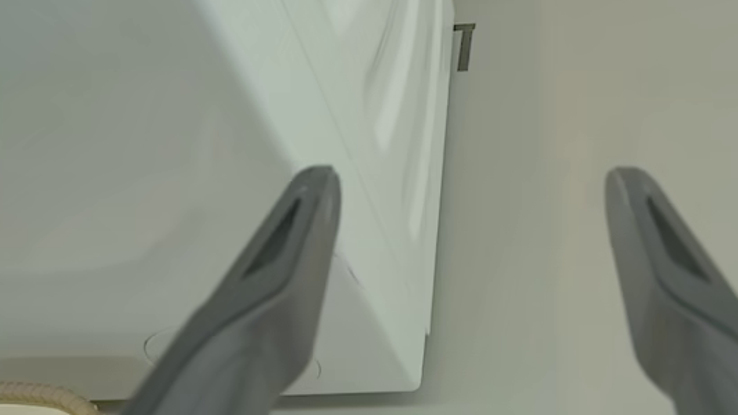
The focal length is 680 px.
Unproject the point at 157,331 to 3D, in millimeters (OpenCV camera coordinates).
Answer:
(-136, 78, 451)

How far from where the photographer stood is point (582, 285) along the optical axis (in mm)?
560

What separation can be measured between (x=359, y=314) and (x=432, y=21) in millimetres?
370

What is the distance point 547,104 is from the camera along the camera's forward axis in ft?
2.298

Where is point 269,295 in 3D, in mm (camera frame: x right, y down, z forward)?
(-13, 11, 86)

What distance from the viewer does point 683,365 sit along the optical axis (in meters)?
0.080

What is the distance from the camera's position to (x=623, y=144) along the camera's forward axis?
2.106 feet

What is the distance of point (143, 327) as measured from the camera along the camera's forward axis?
449mm

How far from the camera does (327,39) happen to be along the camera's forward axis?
0.360 metres

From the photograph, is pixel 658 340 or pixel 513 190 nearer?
pixel 658 340

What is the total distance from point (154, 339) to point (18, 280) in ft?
0.293

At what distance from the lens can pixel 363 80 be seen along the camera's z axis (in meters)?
0.415

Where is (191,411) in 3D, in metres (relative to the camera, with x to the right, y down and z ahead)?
(-0.019, 0.021, 0.073)

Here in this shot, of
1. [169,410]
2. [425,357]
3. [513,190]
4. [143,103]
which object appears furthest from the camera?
[513,190]

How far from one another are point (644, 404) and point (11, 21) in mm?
454

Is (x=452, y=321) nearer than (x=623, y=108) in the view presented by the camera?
Yes

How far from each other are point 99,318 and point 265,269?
389 mm

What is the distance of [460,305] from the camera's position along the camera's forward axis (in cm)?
57.7

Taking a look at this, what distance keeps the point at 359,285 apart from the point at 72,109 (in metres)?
0.176

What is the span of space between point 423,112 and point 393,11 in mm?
108

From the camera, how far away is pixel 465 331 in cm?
56.1

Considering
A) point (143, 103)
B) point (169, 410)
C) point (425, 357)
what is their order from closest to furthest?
point (169, 410), point (143, 103), point (425, 357)

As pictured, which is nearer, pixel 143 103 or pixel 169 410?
pixel 169 410
